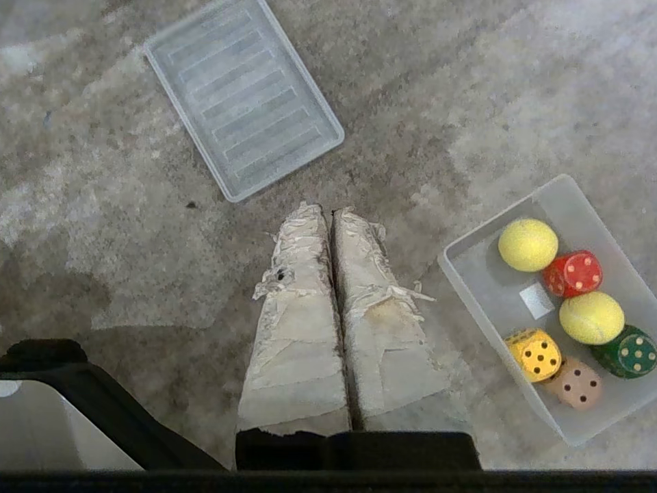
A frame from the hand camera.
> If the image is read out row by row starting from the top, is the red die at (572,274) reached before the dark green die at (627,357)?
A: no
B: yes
B
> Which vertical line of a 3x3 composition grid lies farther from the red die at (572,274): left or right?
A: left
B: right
A
